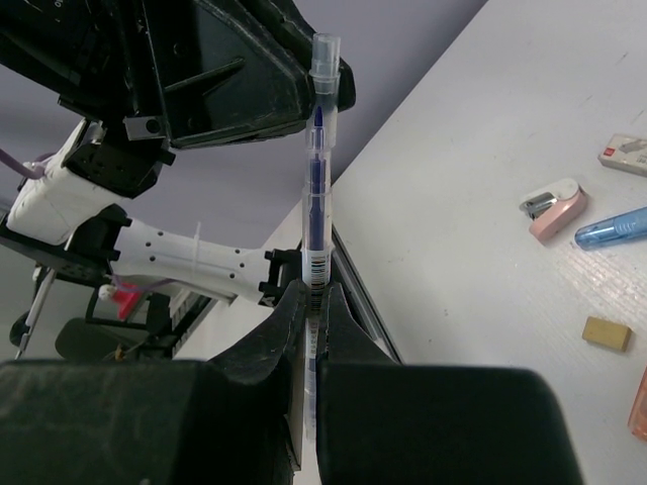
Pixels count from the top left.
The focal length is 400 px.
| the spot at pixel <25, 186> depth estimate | 0.38m |
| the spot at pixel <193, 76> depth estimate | 0.17m |
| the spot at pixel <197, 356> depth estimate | 0.93m |
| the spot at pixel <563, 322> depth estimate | 0.39m |
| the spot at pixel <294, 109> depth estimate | 0.12m |
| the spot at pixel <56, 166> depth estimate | 0.32m |
